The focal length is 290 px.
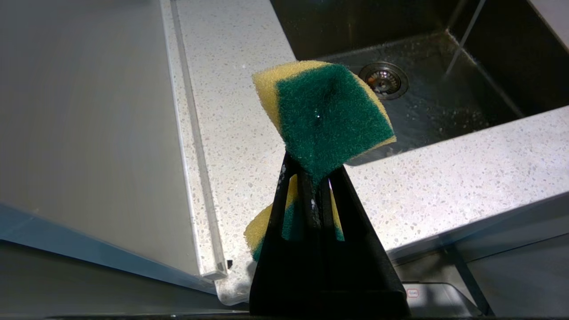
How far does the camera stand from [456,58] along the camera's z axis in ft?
2.320

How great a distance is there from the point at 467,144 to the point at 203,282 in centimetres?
33.1

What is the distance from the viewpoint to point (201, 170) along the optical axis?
0.308 m

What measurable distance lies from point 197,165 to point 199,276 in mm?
108

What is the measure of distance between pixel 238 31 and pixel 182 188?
0.945 ft

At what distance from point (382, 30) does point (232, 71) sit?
1.510 feet

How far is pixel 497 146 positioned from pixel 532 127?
0.059 m

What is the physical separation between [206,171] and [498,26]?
67.7 cm

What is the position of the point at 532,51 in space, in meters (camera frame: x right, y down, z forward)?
(0.468, -0.210, 0.532)

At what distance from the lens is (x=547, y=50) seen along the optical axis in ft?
1.625

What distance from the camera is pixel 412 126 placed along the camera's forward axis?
2.059 ft

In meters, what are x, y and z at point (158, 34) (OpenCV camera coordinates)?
(-0.150, -0.159, 0.354)

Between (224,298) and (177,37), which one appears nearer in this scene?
(224,298)

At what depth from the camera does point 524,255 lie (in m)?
0.737

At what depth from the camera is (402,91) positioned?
671mm

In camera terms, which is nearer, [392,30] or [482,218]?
[482,218]

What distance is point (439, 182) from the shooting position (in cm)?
31.9

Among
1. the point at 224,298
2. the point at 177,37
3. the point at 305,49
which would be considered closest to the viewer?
the point at 224,298

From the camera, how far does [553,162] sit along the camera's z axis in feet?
1.069

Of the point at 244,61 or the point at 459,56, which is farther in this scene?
the point at 459,56

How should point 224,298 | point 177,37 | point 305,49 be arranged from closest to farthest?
point 224,298
point 177,37
point 305,49

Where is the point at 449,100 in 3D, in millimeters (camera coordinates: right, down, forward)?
(383, -147, 655)

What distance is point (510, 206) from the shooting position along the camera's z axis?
0.303 meters
